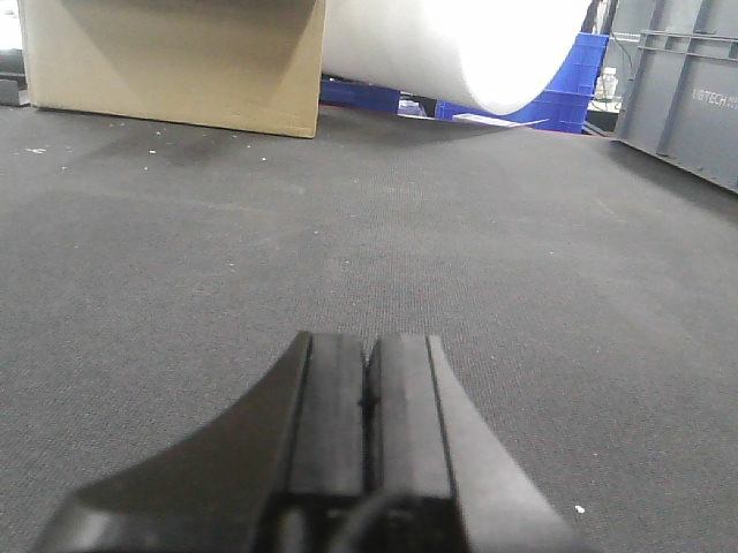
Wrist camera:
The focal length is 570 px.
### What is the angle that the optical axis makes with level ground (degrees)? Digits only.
25

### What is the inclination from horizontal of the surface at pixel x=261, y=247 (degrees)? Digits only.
0

